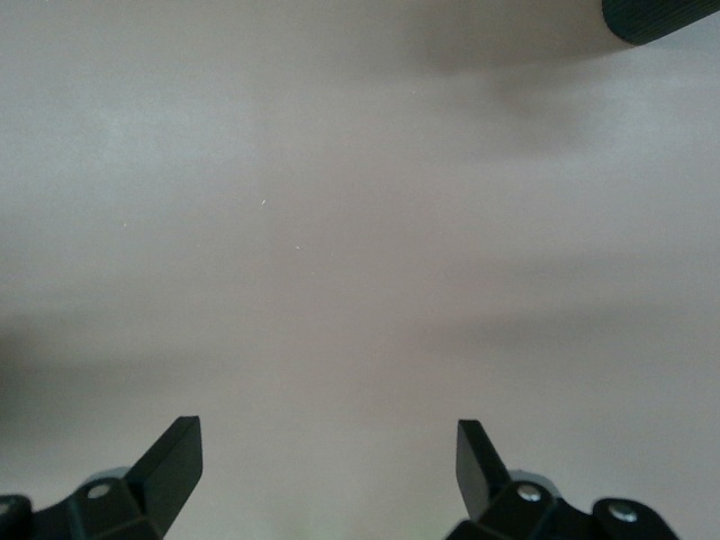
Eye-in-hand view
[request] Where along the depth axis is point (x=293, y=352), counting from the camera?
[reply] 57.3 centimeters from the camera.
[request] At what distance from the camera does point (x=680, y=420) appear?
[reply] Roughly 59.6 centimeters.
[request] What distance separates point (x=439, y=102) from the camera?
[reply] The depth is 50.8 centimeters.
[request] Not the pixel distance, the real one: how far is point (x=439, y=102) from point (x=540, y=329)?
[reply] About 31.4 centimeters, straight-line.
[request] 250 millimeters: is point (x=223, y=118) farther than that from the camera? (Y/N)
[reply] Y
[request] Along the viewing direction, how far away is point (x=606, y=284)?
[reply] Somewhere near 55.5 centimeters.
